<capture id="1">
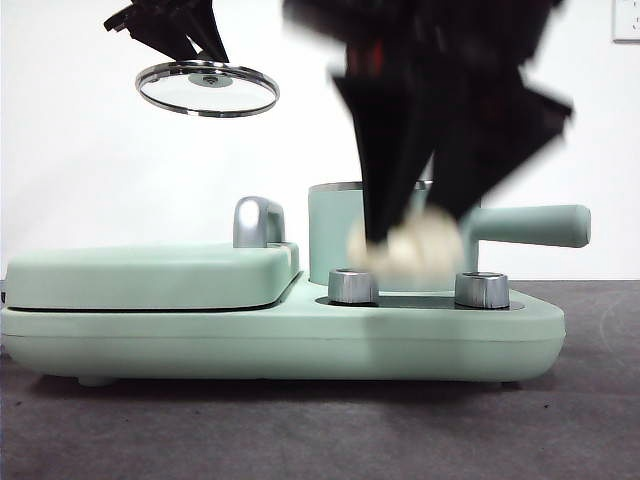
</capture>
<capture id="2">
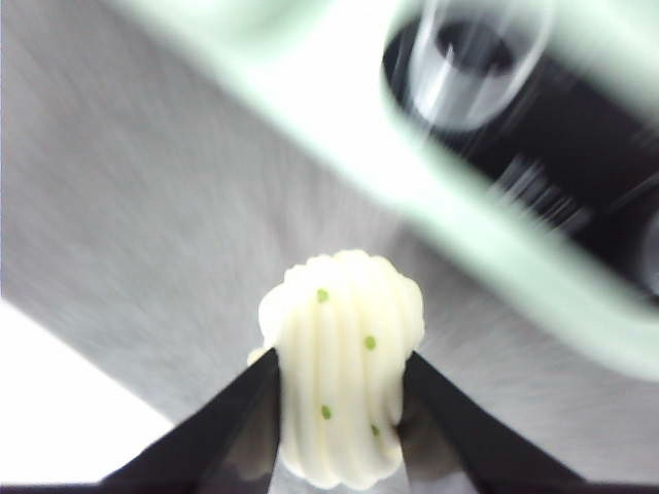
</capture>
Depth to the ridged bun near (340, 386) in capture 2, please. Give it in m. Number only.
0.102

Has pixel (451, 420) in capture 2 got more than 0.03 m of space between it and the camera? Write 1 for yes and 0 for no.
1

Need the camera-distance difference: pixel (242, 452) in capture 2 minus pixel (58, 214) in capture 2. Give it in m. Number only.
-0.145

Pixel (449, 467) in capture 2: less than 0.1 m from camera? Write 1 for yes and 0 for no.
1

